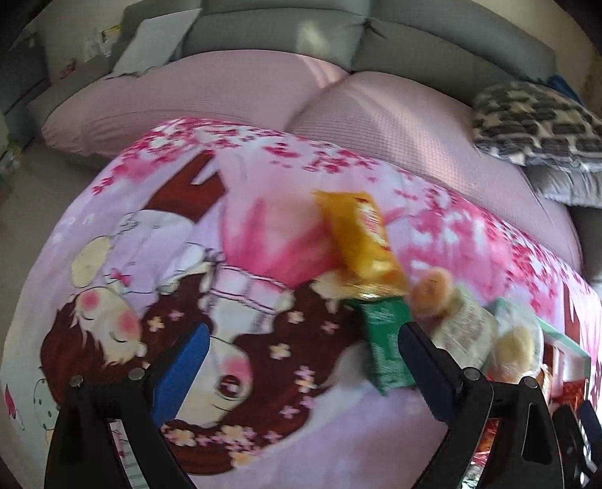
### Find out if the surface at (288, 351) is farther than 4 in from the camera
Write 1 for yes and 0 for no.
1

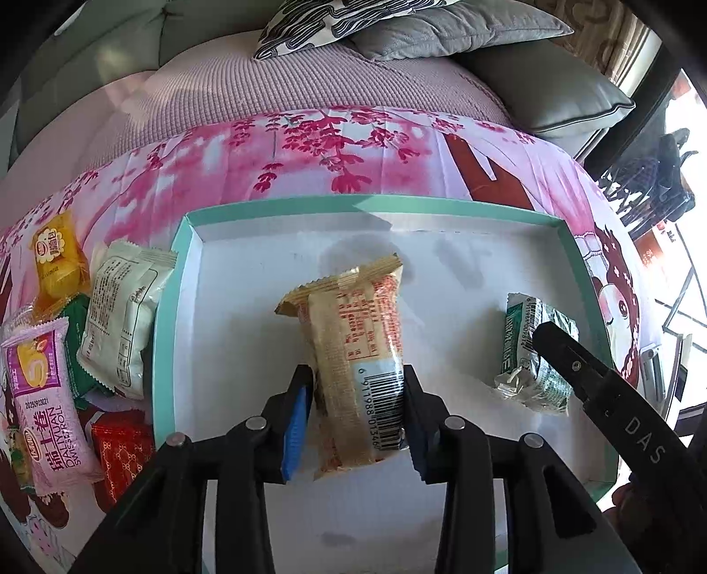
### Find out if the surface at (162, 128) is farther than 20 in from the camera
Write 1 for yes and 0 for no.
0

